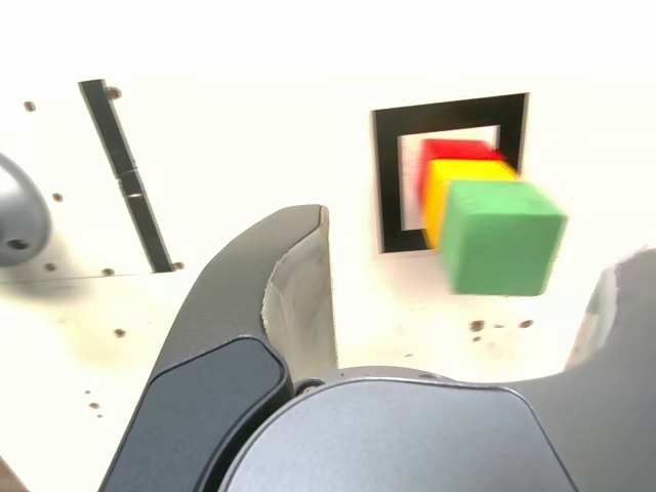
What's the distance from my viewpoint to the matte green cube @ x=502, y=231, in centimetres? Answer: 16.5 cm
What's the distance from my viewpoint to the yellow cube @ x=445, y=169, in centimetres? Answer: 21.5 cm
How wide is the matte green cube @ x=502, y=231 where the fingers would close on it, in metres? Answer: 0.052 m
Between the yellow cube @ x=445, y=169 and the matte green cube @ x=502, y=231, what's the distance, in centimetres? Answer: 6.1 cm
